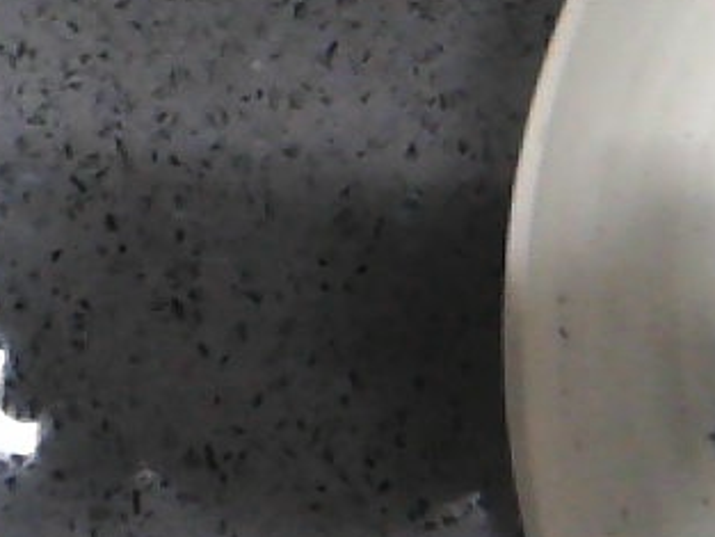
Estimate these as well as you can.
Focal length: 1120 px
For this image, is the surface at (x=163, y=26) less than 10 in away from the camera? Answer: yes
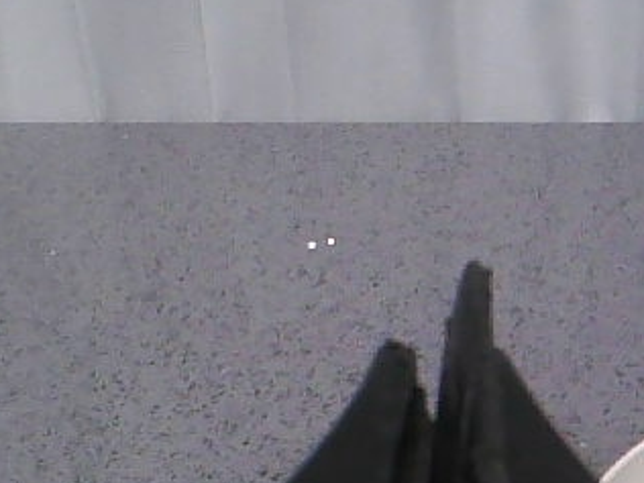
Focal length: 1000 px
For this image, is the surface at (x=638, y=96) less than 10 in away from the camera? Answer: no
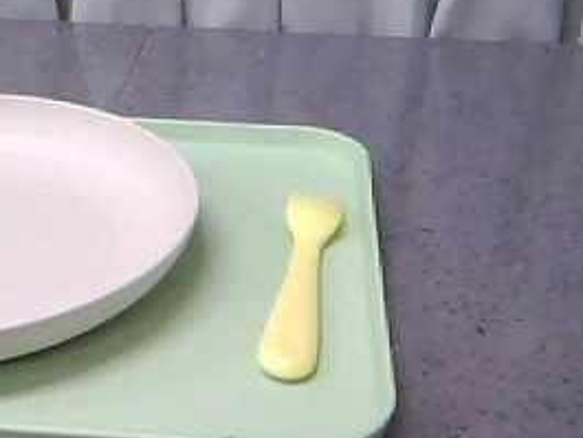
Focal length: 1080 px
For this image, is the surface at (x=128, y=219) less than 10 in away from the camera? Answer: no
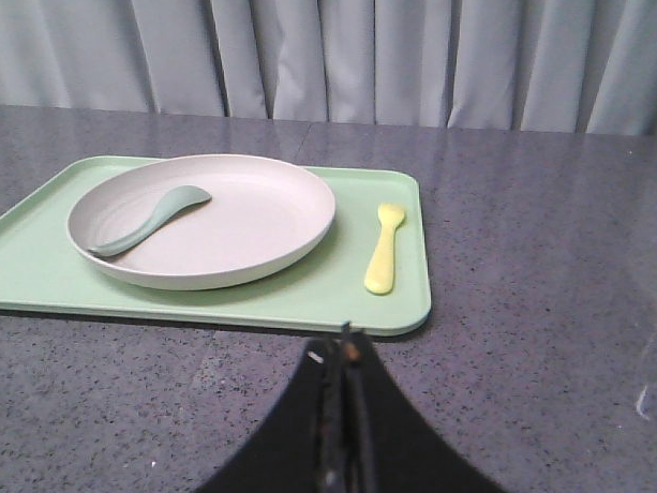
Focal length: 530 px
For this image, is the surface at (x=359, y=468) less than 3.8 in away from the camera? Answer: yes
